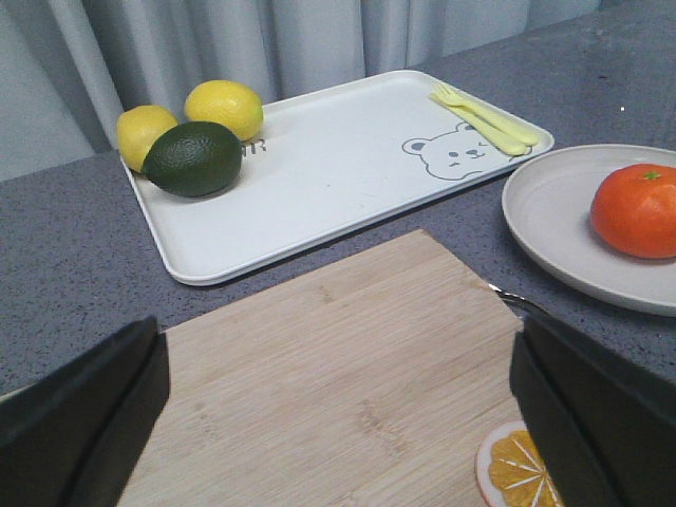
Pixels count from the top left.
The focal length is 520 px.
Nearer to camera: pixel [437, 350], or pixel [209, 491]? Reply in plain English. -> Pixel [209, 491], it seems.
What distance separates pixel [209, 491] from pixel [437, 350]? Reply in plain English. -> I get 5.6 inches.
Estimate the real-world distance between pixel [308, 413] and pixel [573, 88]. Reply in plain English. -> It comes to 20.9 inches.
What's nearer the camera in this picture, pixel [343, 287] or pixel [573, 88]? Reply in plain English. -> Closer: pixel [343, 287]
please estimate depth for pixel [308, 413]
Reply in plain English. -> I'd estimate 10.9 inches.
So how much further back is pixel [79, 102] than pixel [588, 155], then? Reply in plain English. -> I'd say 3.9 inches.
